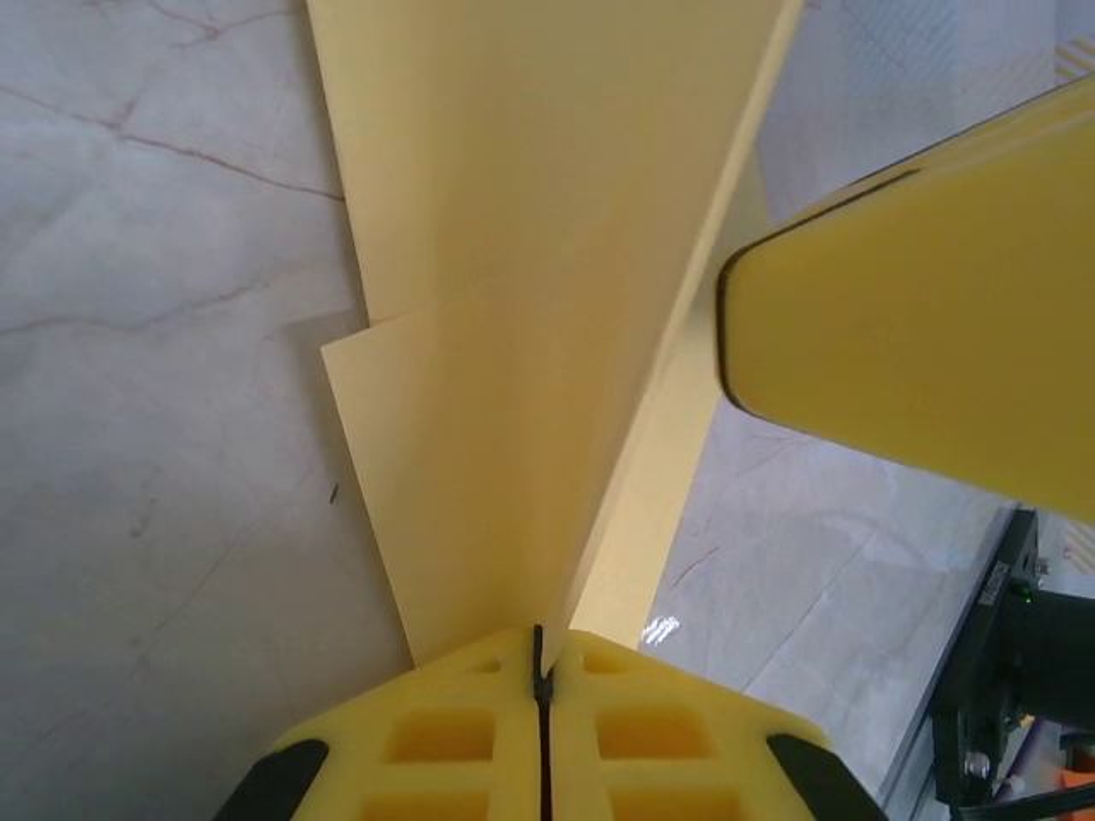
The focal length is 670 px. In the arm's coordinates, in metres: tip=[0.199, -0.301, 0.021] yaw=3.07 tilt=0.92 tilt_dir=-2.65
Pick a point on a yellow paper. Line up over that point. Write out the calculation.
Yellow paper: pixel (514, 257)
Where the gripper would land: (510, 655)
Gap right in the image ≈ -0.002 m
Gap up in the image ≈ 0.056 m
Image right, in the arm's axes = (cos(yaw), sin(yaw)) = (cos(3.07), sin(3.07)) = (-0.997, 0.072)
Image up, in the arm's axes = (-sin(yaw), cos(yaw)) = (-0.072, -0.997)
Move = gap right * image right + gap up * image up = -0.002 * (-0.997, 0.072) + 0.056 * (-0.072, -0.997) = (-0.002, -0.056) m
New position = tip + move = (0.199, -0.301) + (-0.002, -0.056) = (0.197, -0.357) m
Distance to move = sqrt((-0.002)^2 + (-0.056)^2) = 0.056 m
Lined up before the move (within 0.02 m)? 0.056 >= 0.02, so no
